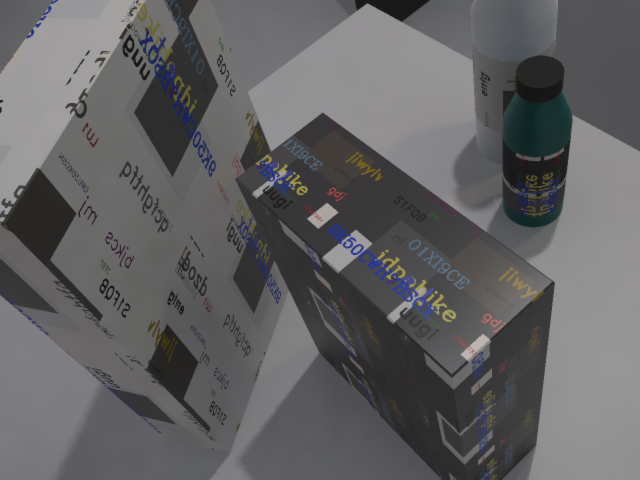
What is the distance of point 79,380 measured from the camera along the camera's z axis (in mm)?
564

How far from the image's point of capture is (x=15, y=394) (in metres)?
0.570

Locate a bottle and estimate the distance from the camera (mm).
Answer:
(536, 143), 477 mm

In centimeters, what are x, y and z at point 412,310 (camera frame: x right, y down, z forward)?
(3.9, 3.0, 30.0)

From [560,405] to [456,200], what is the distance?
0.622 ft

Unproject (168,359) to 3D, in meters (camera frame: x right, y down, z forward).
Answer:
(-0.087, 0.069, 0.406)

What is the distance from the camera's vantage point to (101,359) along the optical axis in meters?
0.395

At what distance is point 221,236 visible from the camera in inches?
17.66

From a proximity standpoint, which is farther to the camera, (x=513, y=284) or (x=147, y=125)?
(x=147, y=125)

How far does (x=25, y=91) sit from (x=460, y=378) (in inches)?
9.07

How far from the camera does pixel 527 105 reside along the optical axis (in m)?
0.465

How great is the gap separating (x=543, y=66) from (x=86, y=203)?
30.2cm

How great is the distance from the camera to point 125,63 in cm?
33.4

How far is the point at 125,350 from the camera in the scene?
0.367 metres

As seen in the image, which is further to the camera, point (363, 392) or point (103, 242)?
point (363, 392)

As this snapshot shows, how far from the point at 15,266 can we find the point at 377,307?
16.0cm

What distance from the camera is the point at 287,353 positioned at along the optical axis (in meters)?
0.539
